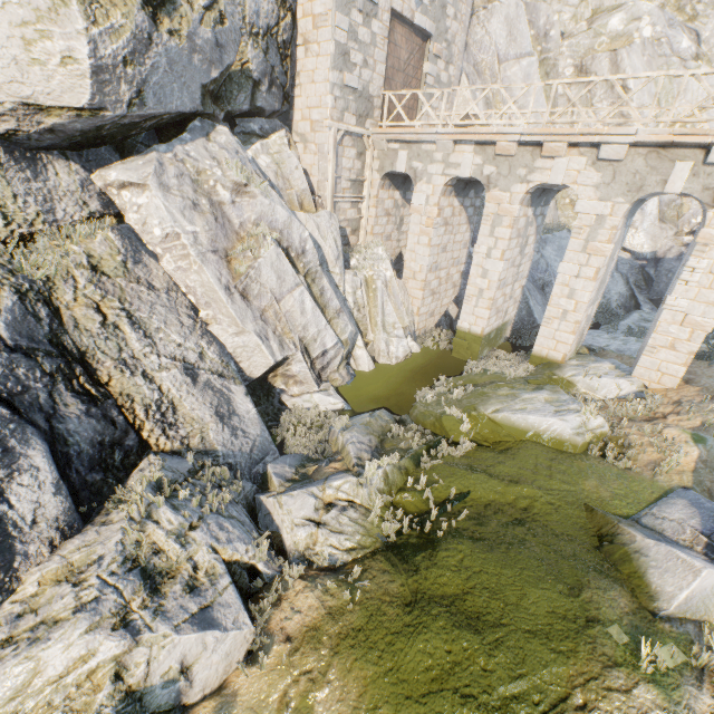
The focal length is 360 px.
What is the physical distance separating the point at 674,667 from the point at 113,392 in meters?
10.1

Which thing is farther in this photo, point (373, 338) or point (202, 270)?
point (373, 338)

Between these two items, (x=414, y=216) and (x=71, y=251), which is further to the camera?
(x=414, y=216)

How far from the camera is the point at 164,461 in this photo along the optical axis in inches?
281

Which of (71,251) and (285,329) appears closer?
(71,251)

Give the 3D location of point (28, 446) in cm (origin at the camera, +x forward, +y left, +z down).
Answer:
(551, 507, 139)

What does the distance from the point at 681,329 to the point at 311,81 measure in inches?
573

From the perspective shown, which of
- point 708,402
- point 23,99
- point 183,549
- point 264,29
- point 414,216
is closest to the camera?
point 183,549

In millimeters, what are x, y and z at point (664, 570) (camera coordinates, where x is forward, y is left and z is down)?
(5680, -4890, 3399)

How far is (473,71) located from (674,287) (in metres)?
16.9

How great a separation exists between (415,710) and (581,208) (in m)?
12.6

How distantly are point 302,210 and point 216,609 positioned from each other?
12.2 m

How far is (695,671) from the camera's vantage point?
15.3ft

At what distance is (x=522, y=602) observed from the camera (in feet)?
17.7

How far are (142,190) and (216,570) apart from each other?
8495mm

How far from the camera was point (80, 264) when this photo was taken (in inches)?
300

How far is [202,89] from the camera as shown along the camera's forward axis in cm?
962

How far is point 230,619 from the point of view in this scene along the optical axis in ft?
17.6

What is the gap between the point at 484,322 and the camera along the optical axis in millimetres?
14031

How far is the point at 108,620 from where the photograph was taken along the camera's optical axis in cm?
450

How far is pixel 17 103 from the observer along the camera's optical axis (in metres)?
6.93

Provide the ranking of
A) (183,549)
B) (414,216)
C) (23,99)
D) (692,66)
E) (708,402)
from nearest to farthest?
1. (183,549)
2. (23,99)
3. (708,402)
4. (414,216)
5. (692,66)

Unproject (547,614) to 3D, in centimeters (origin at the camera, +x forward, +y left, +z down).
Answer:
(524, -279, 377)
